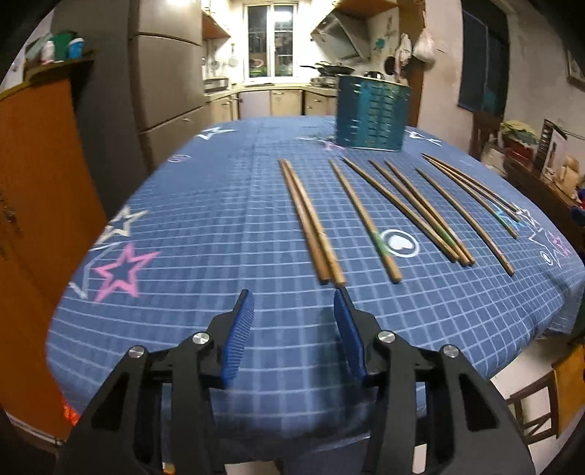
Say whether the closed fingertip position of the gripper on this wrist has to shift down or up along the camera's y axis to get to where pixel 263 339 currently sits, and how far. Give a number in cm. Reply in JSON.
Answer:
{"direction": "down", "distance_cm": 2.1}

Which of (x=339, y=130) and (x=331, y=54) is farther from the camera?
(x=331, y=54)

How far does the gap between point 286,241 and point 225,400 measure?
0.128 meters

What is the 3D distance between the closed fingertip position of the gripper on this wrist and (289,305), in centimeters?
0.9

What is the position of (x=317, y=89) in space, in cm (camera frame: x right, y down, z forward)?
(18.8, -123.7, 151.4)

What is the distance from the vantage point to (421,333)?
0.116 m

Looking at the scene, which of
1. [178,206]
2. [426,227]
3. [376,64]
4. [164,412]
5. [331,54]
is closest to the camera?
[164,412]

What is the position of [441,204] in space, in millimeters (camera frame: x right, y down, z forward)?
(185, -47, 236)

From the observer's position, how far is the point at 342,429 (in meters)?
0.078

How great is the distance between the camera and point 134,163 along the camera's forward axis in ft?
1.976

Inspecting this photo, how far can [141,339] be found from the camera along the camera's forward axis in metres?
0.110

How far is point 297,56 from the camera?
8.218ft

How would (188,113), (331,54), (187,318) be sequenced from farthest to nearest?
1. (331,54)
2. (188,113)
3. (187,318)

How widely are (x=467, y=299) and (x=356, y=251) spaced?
0.332 feet

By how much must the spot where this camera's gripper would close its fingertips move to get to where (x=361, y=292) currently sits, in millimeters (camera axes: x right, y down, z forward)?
(45, -1, 13)

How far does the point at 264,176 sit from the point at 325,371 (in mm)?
244

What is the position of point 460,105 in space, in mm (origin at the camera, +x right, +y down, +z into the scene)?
(1237, -1015, 1080)

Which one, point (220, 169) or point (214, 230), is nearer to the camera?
point (214, 230)

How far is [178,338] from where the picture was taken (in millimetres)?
115

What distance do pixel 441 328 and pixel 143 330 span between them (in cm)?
19.6

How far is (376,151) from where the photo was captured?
0.378 meters

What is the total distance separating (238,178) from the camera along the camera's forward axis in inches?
11.00

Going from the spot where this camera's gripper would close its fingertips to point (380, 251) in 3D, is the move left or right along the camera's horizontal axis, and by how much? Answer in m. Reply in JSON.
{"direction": "right", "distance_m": 0.069}

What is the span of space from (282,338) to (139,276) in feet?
0.418

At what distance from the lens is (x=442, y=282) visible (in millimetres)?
145

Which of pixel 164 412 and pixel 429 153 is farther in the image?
pixel 429 153

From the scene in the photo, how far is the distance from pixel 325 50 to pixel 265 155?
10.732 ft
